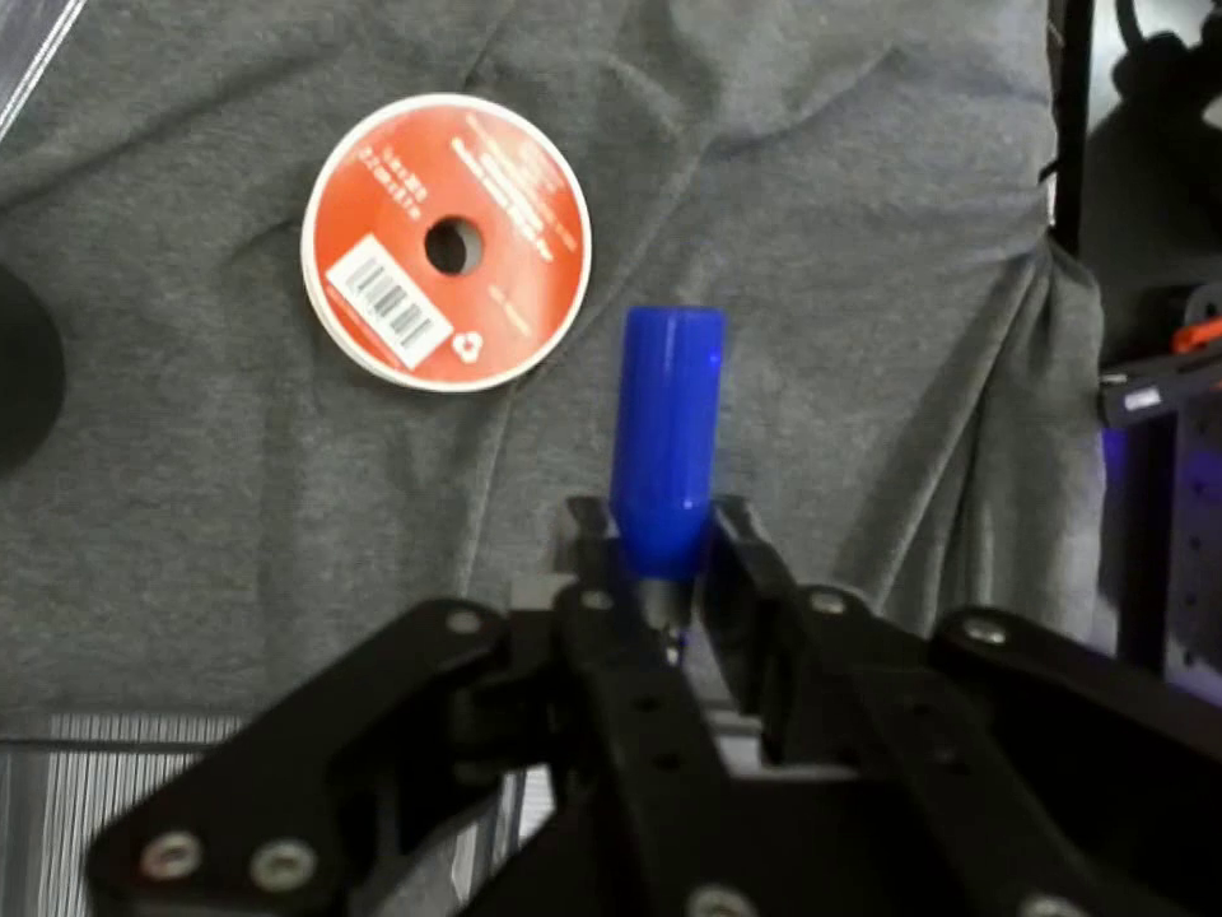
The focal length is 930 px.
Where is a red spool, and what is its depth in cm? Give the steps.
Pixel: (511, 192)
Edge pixels: (445, 94), (445, 392)
Size in pixels = 392 − 94 = 298 px
Real size ≈ 10.1 cm
Distance = focal length × real size ÷ size in pixels = 930 × 10.1 ÷ 298 = 31.5 cm
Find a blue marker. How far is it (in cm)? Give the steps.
Pixel: (670, 433)
Edge pixels: (612, 477), (710, 486)
Size in pixels = √((710 − 612)² + (486 − 477)²) = 98 px
Real size ≈ 1.7 cm
Distance = focal length × real size ÷ size in pixels = 930 × 1.7 ÷ 98 = 16.1 cm
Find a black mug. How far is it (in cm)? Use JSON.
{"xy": [21, 368], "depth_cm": 26.4}
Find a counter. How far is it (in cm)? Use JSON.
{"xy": [191, 536], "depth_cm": 33.3}
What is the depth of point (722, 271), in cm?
36.6
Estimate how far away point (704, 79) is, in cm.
35.1
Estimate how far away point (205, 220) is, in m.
0.324
